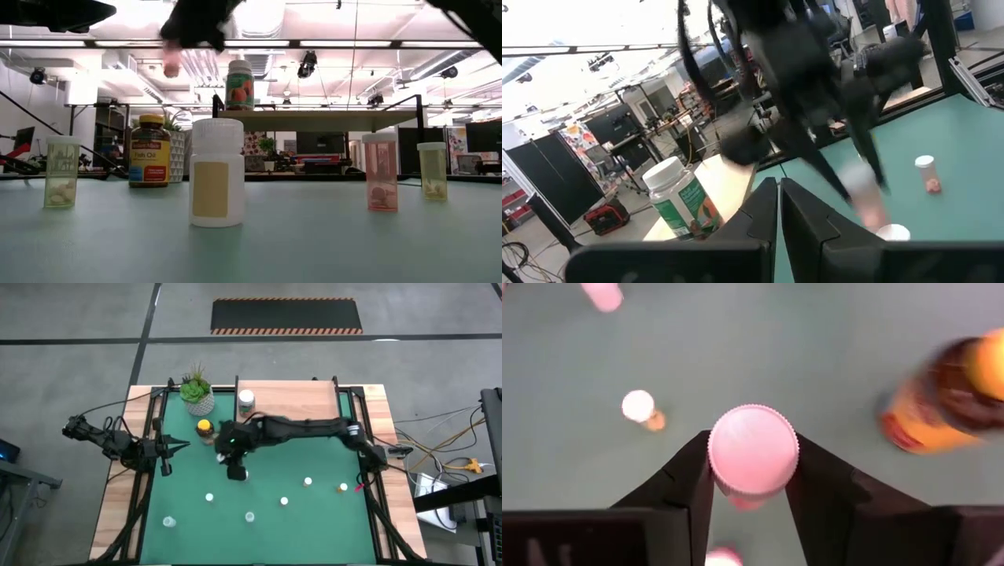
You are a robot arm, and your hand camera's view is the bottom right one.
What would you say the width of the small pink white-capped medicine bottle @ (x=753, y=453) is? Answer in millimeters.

Around 27 mm

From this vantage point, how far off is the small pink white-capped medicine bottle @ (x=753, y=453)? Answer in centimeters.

Around 8.7 cm

